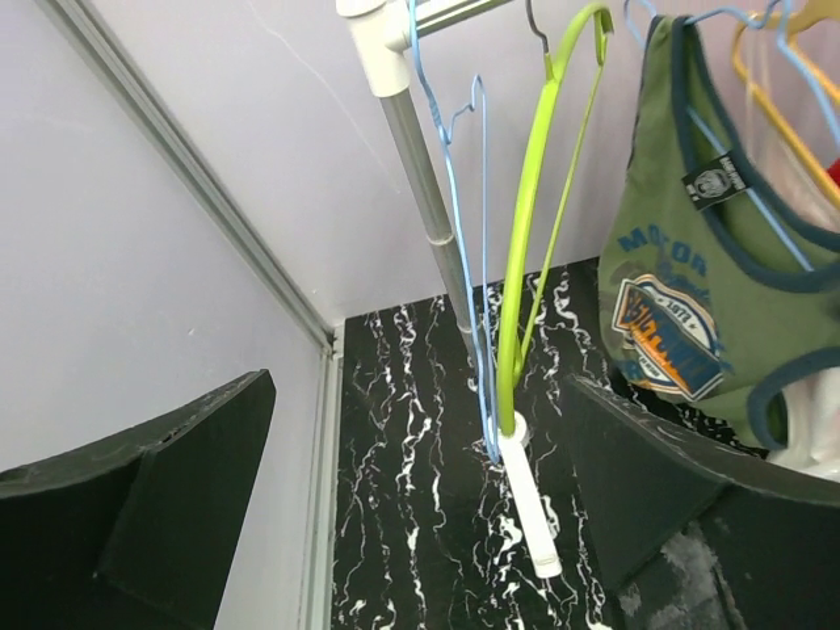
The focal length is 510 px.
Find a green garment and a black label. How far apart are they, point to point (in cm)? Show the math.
Green garment: pixel (715, 320), depth: about 51.2 cm
Black label: pixel (715, 183), depth: about 42.5 cm
Gap in the image plane: about 12.6 cm
Depth gap = 51.2 - 42.5 = 8.7 cm
Straight-line distance = sqrt(gap in the image plane^2 + depth gap^2) = sqrt(12.6^2 + 8.7^2) = 15.3 cm
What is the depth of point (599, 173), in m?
0.718
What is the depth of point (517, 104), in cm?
63.0
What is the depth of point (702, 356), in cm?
58.6
